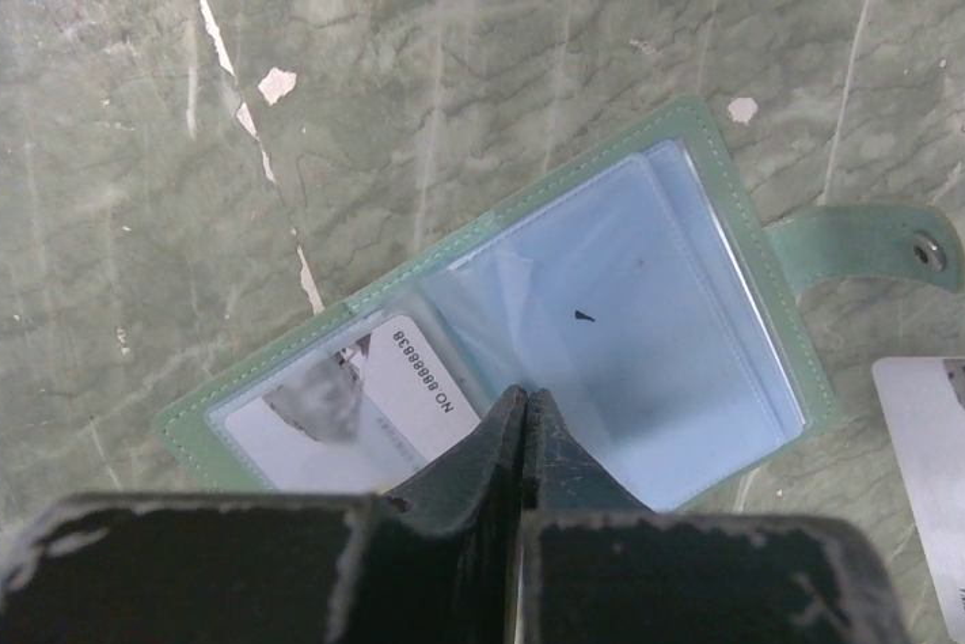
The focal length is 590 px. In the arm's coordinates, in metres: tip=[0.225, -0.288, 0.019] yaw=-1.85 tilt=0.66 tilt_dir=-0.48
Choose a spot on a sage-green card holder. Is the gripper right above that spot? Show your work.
Sage-green card holder: at (633, 300)
Where the gripper would land: (524, 381)
Gap right in the picture ≈ 0.028 m
Gap up in the picture ≈ 0.023 m
Picture right, in the arm's axes = (cos(yaw), sin(yaw)) = (cos(-1.85), sin(-1.85)) = (-0.276, -0.961)
Picture up, in the arm's axes = (-sin(yaw), cos(yaw)) = (0.961, -0.276)
Move = gap right × picture right + gap up × picture up = 0.028 × (-0.276, -0.961) + 0.023 × (0.961, -0.276) = (0.014, -0.033) m
Target = tip + move = (0.225, -0.288) + (0.014, -0.033) = (0.239, -0.321) m
Distance to move = √(0.014² + (-0.033)²) = 0.036 m
Lined up (within 0.02 m)? 0.036 ≥ 0.02, so no
